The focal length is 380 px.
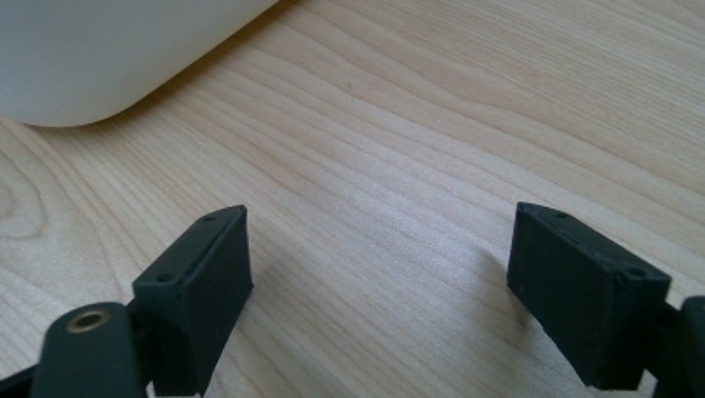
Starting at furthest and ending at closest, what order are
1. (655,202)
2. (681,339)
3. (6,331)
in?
(655,202) > (6,331) > (681,339)

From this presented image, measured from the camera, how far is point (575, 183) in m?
0.130

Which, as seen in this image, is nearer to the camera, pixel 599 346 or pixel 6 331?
pixel 599 346

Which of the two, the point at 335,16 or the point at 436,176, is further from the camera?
the point at 335,16

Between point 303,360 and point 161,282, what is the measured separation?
0.053 metres

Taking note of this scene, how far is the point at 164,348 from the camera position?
64 millimetres

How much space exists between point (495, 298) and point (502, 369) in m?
0.019

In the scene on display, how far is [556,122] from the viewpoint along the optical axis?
0.141 m

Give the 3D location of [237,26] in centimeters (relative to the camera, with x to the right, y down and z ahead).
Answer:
(-4.6, -6.9, 15.0)

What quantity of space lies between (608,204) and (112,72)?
170 millimetres

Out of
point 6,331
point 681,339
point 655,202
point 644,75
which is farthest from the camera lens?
point 644,75

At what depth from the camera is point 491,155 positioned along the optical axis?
134 mm

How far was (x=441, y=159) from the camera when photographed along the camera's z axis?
13.3 cm

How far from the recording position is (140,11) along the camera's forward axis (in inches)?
4.59

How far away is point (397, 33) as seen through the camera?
0.163 meters

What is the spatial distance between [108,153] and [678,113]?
0.694 feet

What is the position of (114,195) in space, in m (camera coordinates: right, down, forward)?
(-0.080, -0.001, 0.126)

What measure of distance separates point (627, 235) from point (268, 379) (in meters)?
0.118

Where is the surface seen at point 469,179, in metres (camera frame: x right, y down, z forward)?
(0.040, -0.007, 0.130)

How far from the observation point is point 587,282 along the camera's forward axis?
6.8 centimetres

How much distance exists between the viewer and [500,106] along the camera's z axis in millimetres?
144

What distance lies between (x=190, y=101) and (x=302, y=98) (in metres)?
0.043

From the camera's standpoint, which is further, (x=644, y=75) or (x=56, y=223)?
(x=644, y=75)
